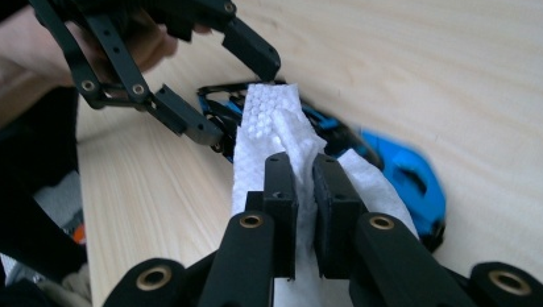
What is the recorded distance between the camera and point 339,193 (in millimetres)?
78

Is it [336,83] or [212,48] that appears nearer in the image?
[336,83]

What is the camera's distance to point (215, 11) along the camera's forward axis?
16.7 centimetres

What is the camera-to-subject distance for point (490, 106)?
0.543 ft

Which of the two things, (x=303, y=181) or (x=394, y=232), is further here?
(x=303, y=181)

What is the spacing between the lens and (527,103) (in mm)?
158

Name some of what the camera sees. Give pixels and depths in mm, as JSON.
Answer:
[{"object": "car", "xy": [400, 179], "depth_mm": 134}, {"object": "wipe", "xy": [262, 128], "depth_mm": 147}]

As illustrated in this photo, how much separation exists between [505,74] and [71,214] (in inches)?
62.35

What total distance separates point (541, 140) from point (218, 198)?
0.608ft

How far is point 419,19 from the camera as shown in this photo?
23.8cm

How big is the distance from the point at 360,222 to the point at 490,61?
185mm

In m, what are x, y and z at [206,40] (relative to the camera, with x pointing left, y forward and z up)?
(0.085, 0.371, 0.147)

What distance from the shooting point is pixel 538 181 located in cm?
13.3

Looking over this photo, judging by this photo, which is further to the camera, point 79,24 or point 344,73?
point 344,73

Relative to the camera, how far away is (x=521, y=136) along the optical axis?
14.8cm

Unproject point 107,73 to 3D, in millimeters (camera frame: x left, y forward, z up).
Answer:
(94, 162, 46)

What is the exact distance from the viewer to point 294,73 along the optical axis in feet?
0.839

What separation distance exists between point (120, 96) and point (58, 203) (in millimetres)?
1445
